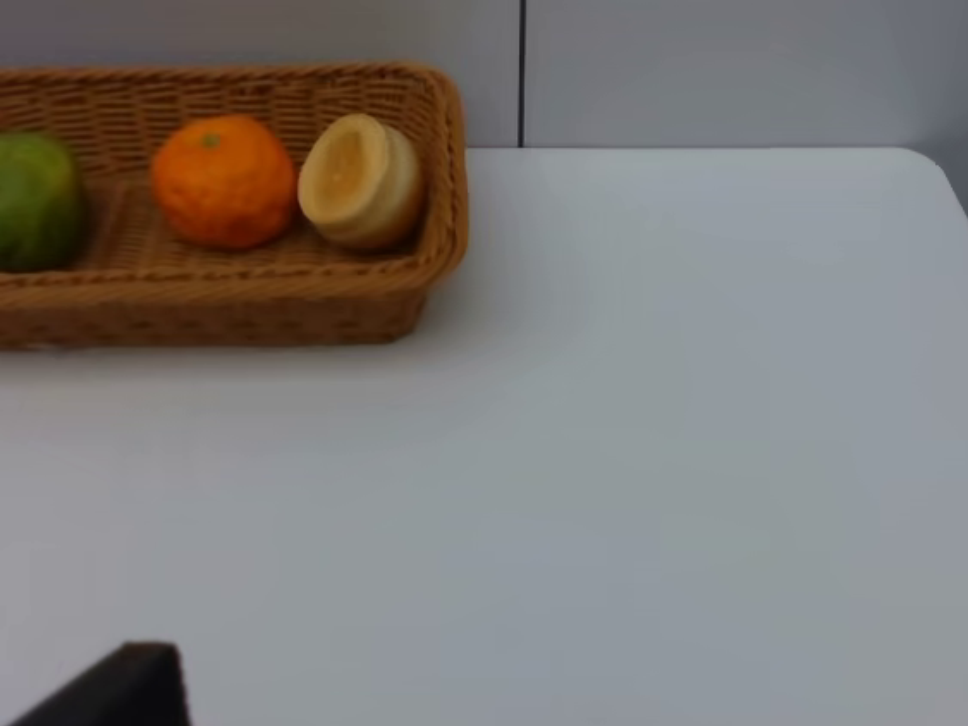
how wide is the tan round fruit near (361, 178), more than 30 millimeters? Write 1 for yes and 0 for no.
1
Estimate how far from the lens the tan round fruit near (361, 178) is. [mm]
548 millimeters or so.
Report the depth value at the orange mandarin near (226, 178). [mm]
That's 547 millimeters.
What is the direct line distance between the orange mandarin near (226, 178) and the orange-tan basket near (226, 307), in mm?
I get 81 millimeters.
